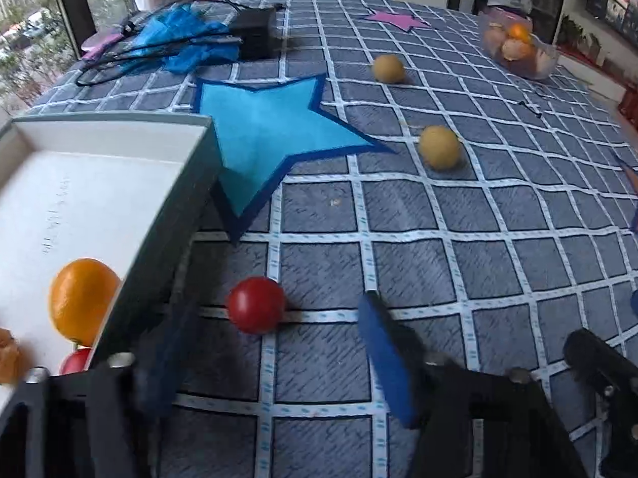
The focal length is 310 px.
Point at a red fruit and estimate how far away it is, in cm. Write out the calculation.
Location: (255, 302)
Opposite edges: (236, 326), (278, 284)
Size in the image = √((278 − 236)² + (326 − 284)²) = 59 px
Actual size ≈ 2.2 cm
Depth = focal length × actual size / size in the image = 310 × 2.2 / 59 = 11.6 cm
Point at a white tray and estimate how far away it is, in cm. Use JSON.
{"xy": [109, 188], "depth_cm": 16.9}
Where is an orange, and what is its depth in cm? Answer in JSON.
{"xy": [83, 288], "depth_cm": 9.6}
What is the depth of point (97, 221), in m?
0.154
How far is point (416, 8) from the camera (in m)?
0.413
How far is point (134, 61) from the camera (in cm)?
27.9
